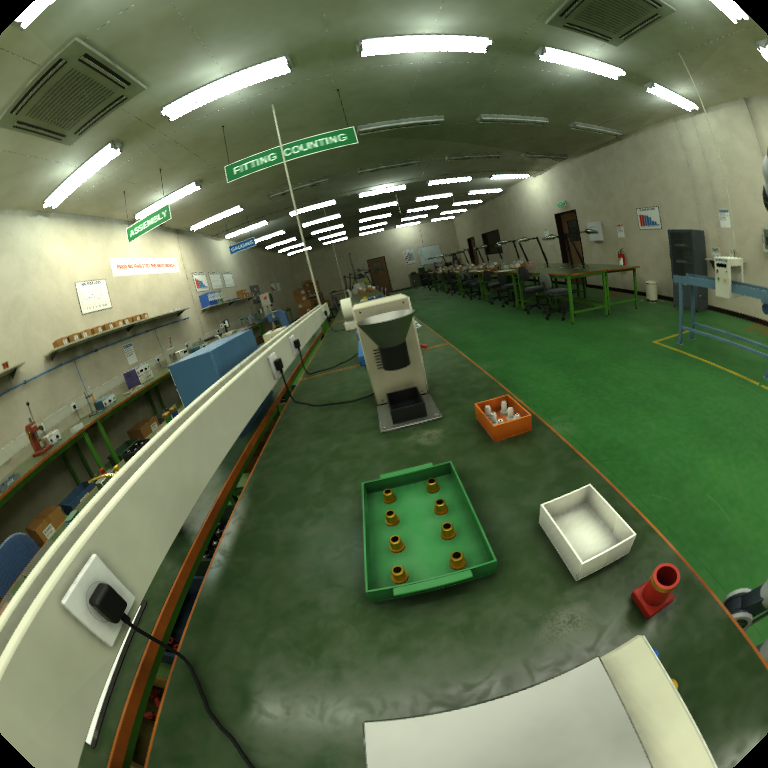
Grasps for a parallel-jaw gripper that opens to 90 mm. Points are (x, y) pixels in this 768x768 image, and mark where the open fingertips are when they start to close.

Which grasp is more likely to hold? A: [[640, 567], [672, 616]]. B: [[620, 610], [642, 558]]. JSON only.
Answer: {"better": "A", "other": "slips"}

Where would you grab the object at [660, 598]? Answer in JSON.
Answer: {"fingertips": [[640, 568], [673, 614]]}

